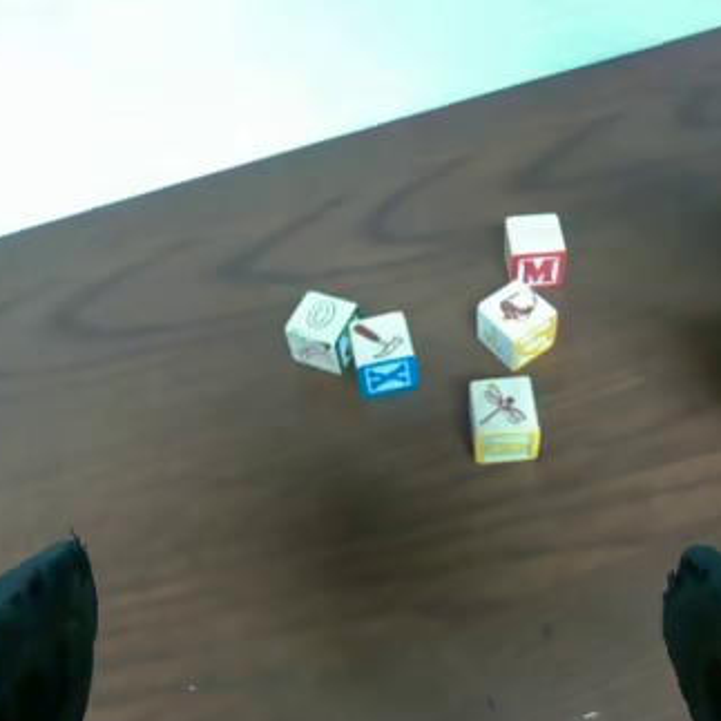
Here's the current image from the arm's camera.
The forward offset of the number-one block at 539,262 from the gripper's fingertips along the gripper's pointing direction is 30.9 cm.
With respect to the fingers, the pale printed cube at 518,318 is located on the right.
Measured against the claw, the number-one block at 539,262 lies right.
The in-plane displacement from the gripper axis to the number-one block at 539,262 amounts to 8.9 cm to the right and 7.2 cm down.
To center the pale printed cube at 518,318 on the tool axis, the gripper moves 7.2 cm to the right and 8.7 cm down.
